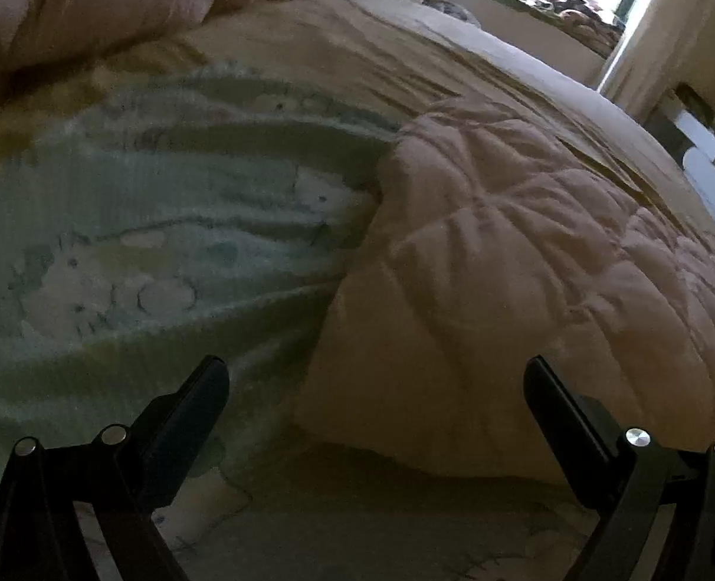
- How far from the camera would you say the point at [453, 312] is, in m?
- 0.135 meters
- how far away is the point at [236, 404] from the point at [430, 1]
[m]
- 2.357 meters
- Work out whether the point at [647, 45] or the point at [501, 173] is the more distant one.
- the point at [647, 45]
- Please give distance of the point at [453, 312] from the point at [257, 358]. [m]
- 0.100 meters
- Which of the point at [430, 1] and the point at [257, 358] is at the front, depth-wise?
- the point at [257, 358]
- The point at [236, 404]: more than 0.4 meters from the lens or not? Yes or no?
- no
